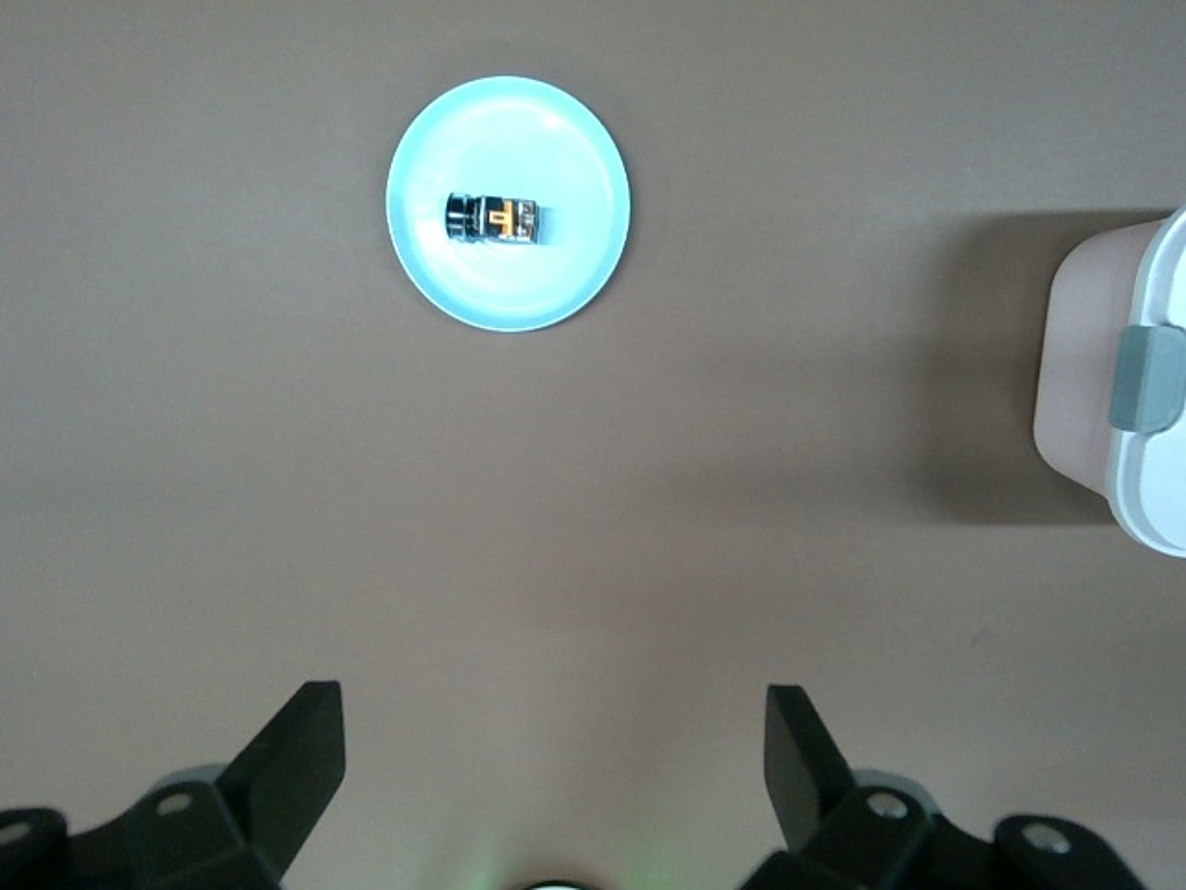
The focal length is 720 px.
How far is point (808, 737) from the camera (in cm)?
12.7
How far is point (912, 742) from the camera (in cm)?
66.5
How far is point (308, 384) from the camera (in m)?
0.59
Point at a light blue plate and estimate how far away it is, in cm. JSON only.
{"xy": [508, 138], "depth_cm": 54.5}
